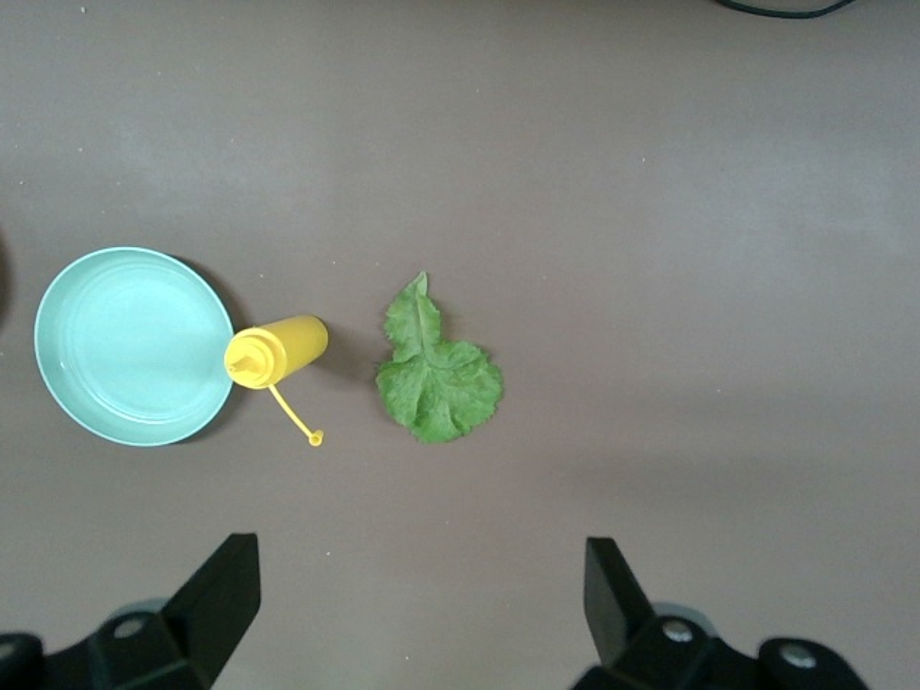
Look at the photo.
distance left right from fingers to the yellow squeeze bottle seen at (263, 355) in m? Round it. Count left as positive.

+0.14

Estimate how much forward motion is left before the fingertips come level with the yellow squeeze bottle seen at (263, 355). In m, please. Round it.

0.26

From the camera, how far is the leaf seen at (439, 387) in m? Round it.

0.56

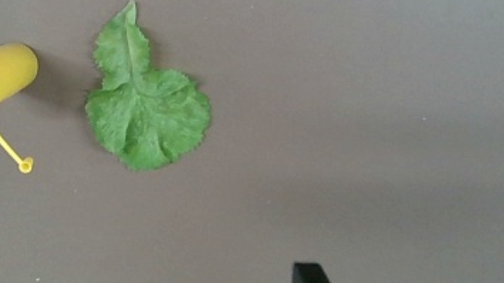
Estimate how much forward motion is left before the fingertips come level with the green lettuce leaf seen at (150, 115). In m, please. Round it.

0.40

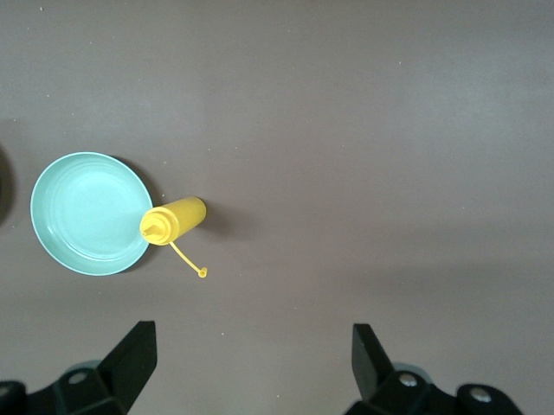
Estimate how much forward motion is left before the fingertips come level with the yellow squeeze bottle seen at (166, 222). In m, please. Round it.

0.23

